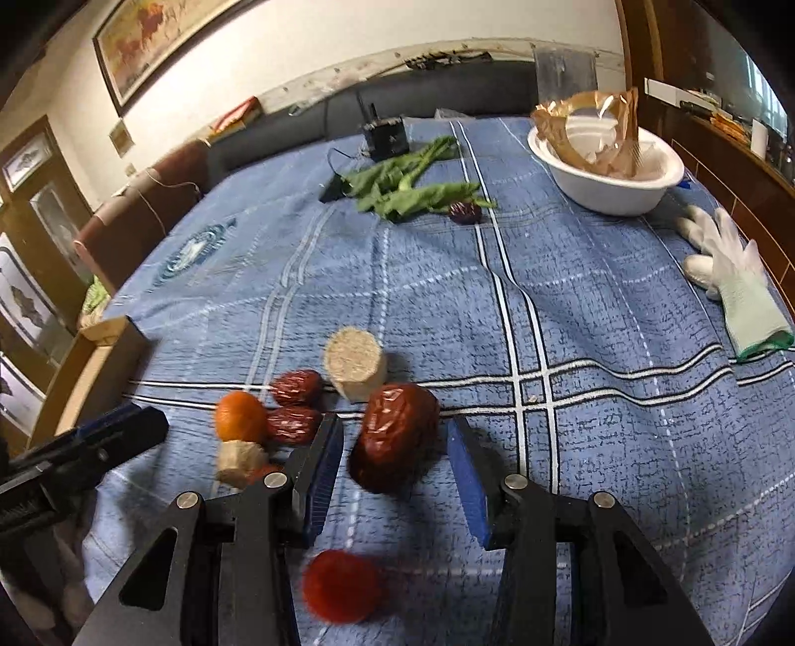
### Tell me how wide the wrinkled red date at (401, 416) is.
It measures about 2.5cm.

